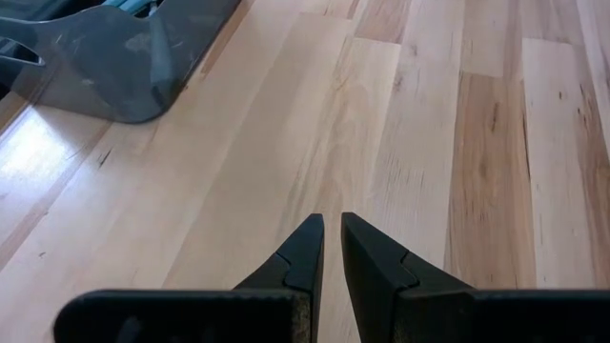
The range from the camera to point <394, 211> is 17cm.
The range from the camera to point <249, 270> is 16cm.
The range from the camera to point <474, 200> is 17cm.
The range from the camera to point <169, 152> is 20cm.
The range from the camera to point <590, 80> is 21cm.
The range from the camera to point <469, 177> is 18cm.
